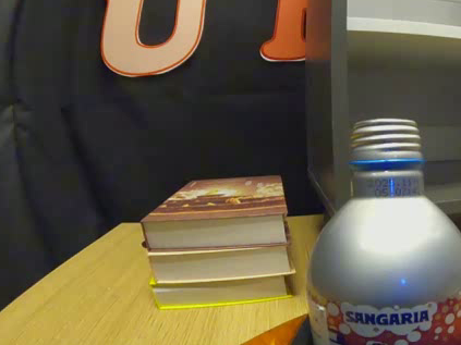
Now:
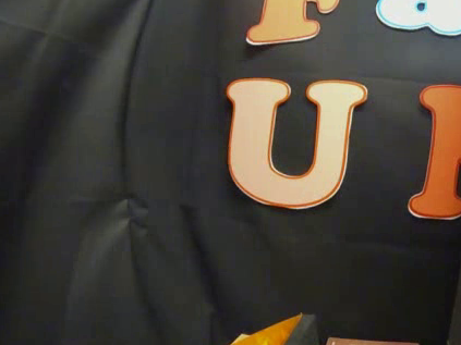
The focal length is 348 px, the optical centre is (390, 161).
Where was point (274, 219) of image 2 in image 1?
[140, 92]
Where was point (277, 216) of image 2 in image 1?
[143, 87]
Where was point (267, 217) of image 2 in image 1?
[134, 92]
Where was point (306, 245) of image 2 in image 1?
[170, 112]
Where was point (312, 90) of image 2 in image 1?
out of view
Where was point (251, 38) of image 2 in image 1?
out of view
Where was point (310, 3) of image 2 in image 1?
out of view
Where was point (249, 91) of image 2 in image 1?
out of view
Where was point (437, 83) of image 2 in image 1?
out of view
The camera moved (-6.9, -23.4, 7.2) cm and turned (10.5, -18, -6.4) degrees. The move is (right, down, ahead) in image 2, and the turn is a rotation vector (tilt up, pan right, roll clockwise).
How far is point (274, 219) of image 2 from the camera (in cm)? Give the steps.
Same point in image 1: (140, 92)
Lens distortion: too large to triangulate
Estimated depth ≈ 71.3 cm
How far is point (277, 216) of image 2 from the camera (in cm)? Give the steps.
Same point in image 1: (143, 87)
Lens distortion: too large to triangulate
Estimated depth ≈ 71.4 cm
